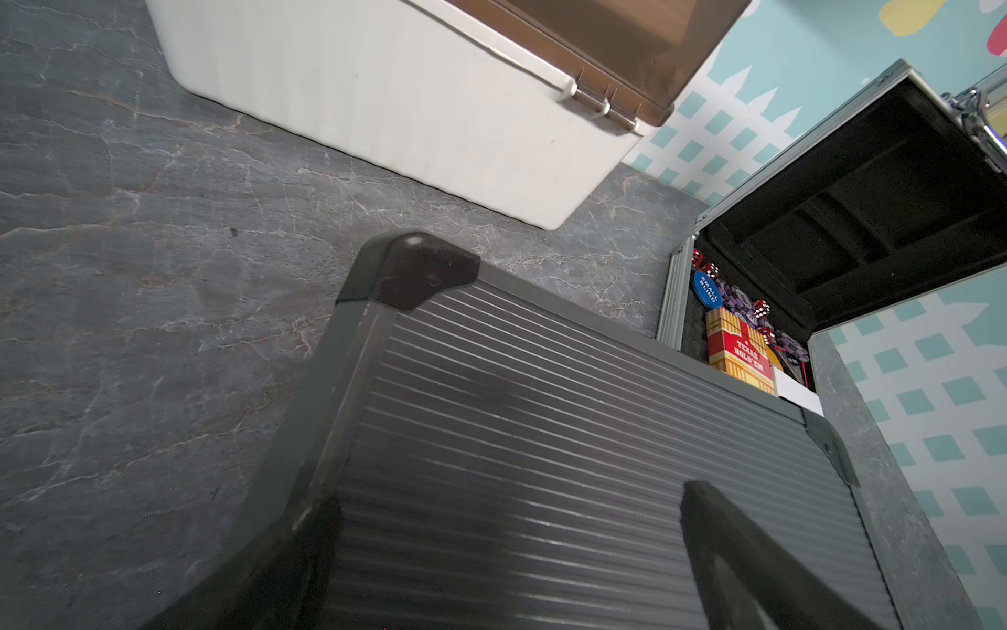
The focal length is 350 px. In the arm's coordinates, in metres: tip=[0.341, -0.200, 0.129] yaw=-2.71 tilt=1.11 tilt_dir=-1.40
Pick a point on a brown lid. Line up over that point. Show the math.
Brown lid: at (634, 46)
Spot straight below the gripper: (470, 513)
Offset right in the image ≈ 0.067 m
Offset up in the image ≈ 0.229 m
Image right, in the arm's axes = (cos(yaw), sin(yaw)) = (cos(-2.71), sin(-2.71)) = (-0.908, -0.418)
Image up, in the arm's axes = (-sin(yaw), cos(yaw)) = (0.418, -0.908)
Move = offset right × image right + offset up × image up = 0.067 × (-0.908, -0.418) + 0.229 × (0.418, -0.908) = (0.035, -0.236) m
New position = tip + move = (0.341, -0.200) + (0.035, -0.236) = (0.376, -0.436) m
Distance to move = √(0.035² + (-0.236)²) = 0.239 m
Lined up to begin with (within 0.02 m)? 0.239 ≥ 0.02, so no
